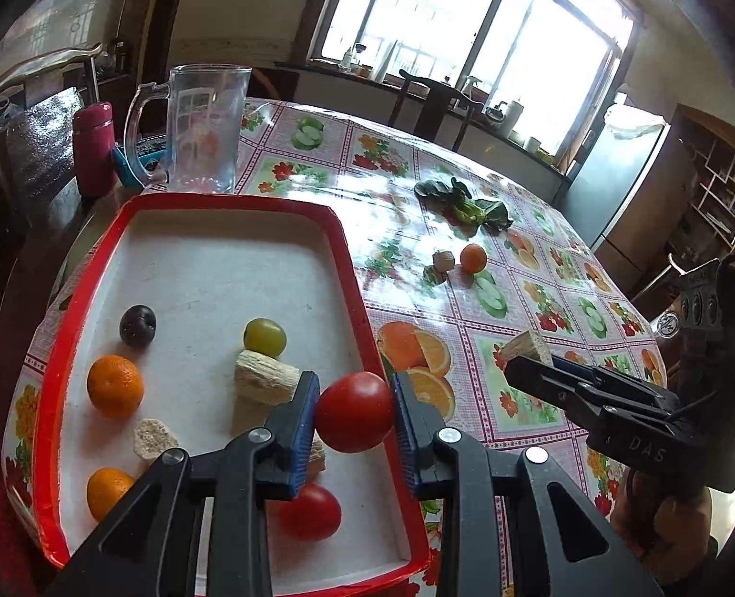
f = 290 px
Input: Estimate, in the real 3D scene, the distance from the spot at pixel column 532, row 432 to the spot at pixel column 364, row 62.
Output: about 70.0 in
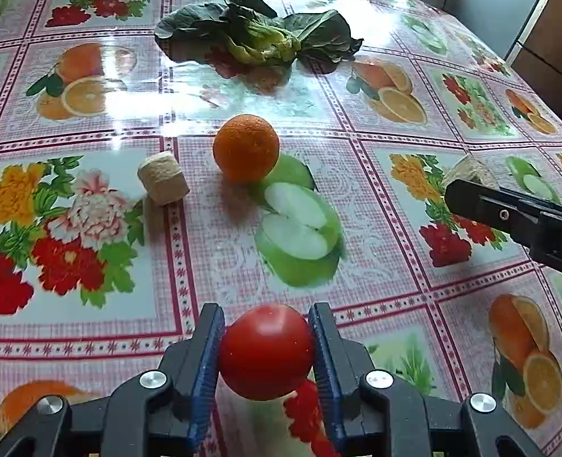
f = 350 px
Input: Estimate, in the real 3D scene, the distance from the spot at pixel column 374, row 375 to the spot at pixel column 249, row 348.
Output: about 1.5 in
